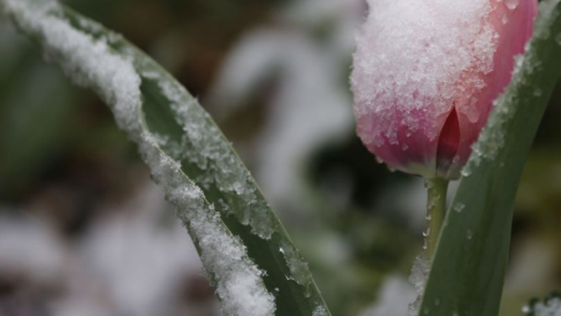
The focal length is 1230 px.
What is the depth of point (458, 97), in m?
0.292
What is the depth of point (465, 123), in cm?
29.5
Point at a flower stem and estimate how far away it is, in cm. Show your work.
Location: (434, 213)
Edge pixels: (429, 261), (438, 178)
Apparent span = sqrt((438 - 429)**2 + (261 - 178)**2) = 83 px
Actual span ~ 2.1 cm
Depth = focal length * actual span / apparent span = 1230 * 2.1 / 83 = 31.1 cm
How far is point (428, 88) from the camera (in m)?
0.293
